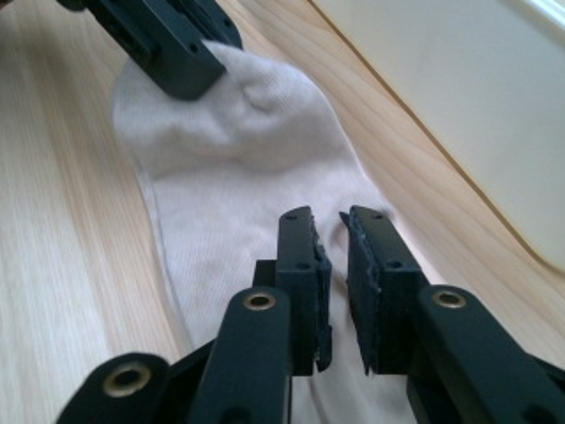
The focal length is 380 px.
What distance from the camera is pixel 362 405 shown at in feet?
0.33

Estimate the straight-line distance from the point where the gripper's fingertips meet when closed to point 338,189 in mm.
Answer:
41

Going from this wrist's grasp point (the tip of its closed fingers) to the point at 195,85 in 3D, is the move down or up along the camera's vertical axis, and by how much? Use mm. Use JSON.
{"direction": "up", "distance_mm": 47}

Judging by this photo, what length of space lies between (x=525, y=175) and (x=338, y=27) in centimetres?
14.2

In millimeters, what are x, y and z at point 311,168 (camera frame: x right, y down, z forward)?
(12, -17, 151)

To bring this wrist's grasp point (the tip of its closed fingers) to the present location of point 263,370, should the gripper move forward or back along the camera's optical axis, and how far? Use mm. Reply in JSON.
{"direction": "back", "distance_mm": 63}

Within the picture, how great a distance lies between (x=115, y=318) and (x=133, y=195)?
52mm

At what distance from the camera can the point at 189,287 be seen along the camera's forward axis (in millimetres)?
128

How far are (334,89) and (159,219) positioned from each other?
4.53 inches

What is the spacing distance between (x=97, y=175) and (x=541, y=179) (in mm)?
176

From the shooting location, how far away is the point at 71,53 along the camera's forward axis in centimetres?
21.0

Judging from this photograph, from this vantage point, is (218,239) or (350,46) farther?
(350,46)

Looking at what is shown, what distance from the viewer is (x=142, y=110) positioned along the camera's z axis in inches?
5.33

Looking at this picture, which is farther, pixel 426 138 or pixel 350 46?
pixel 350 46

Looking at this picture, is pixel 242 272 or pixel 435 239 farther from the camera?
pixel 435 239

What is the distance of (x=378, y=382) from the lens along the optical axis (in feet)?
0.34

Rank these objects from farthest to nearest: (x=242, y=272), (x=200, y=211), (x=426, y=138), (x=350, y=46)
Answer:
1. (x=350, y=46)
2. (x=426, y=138)
3. (x=200, y=211)
4. (x=242, y=272)

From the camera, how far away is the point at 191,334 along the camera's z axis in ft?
0.39

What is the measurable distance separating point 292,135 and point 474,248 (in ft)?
0.29

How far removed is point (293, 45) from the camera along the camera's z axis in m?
0.22

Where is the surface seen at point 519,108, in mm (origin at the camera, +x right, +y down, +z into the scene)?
(84, -37, 132)

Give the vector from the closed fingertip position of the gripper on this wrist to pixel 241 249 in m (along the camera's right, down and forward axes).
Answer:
(-0.027, 0.005, 0.021)

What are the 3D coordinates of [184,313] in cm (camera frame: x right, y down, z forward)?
(-3.2, 3.3, 12.5)

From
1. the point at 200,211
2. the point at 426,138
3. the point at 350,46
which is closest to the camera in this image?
the point at 200,211

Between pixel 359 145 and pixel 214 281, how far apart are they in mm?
99

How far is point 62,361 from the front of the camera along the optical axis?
126mm

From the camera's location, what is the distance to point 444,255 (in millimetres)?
153
